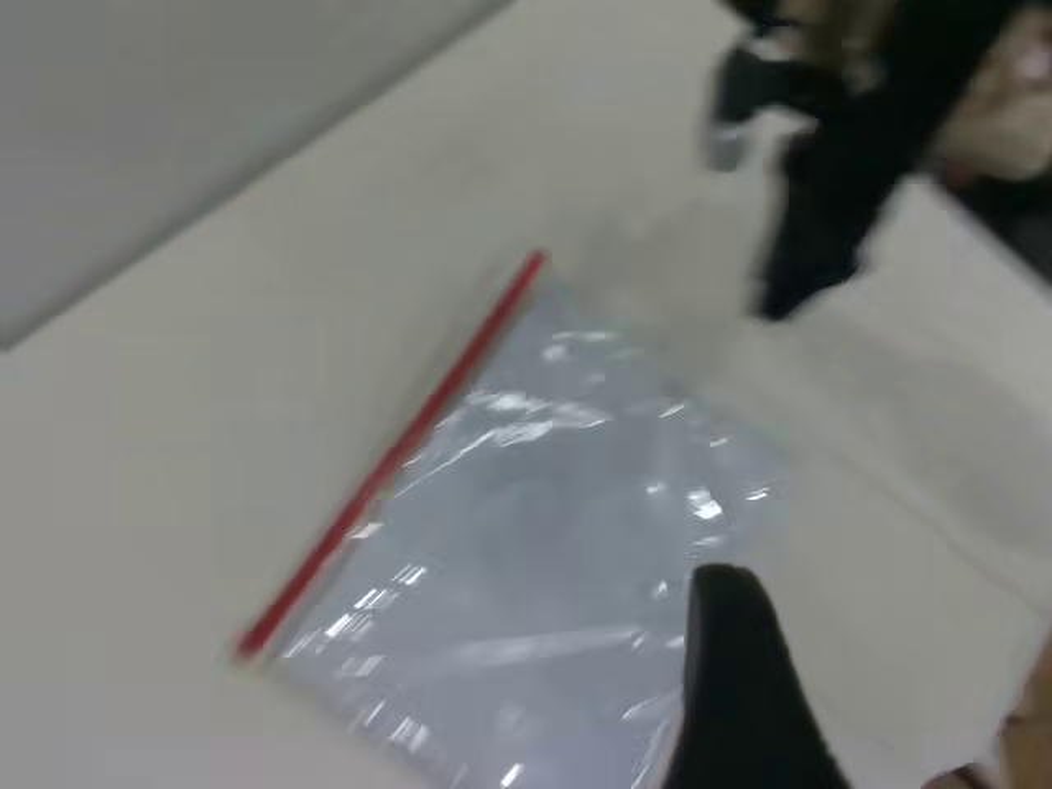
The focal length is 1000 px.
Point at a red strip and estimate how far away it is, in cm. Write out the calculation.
Position in the image: (392, 461)
Edges: (242, 659), (544, 257)
Apparent size = √((544 − 242)² + (659 − 257)²) = 503 px
Real size ≈ 27.6 cm
Depth = focal length × real size / apparent size = 1000 × 27.6 / 503 = 54.9 cm
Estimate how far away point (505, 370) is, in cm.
55.5
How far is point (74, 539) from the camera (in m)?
0.47
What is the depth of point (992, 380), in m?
0.65
